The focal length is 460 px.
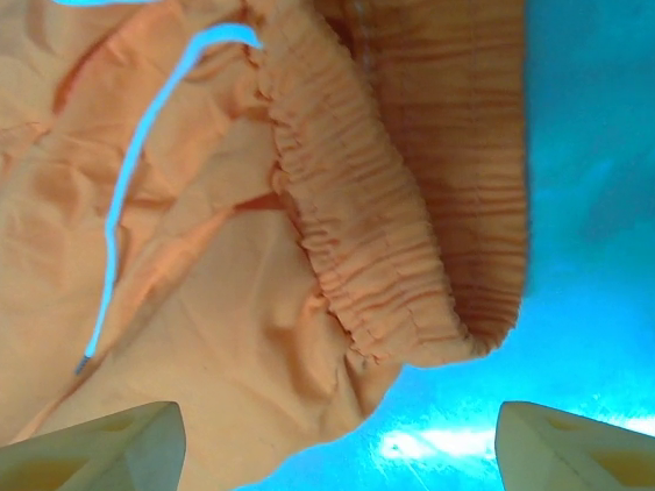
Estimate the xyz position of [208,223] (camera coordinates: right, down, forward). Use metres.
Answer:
(-0.041, -0.007, 0.159)

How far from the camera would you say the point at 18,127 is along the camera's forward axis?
19.8 centimetres

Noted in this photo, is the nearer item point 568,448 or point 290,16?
point 568,448

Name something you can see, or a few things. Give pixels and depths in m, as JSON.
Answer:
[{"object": "gathered waistband", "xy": [396, 235], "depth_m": 0.122}]

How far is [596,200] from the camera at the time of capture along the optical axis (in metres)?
0.12

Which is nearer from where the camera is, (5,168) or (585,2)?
(585,2)

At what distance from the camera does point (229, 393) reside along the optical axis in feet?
0.51

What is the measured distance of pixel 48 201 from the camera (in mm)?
215

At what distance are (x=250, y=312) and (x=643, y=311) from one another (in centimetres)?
11.1

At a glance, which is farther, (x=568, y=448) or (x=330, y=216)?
(x=330, y=216)

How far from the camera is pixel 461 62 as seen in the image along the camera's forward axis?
0.402ft

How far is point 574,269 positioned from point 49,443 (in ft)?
0.42

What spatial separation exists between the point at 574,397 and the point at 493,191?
0.213 feet

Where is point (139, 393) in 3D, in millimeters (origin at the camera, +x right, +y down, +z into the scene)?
(-70, 56, 171)

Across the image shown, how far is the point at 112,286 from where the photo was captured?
0.737ft

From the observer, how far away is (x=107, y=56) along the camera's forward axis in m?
0.17

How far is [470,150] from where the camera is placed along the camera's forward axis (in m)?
0.13

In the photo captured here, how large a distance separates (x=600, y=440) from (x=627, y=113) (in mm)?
83
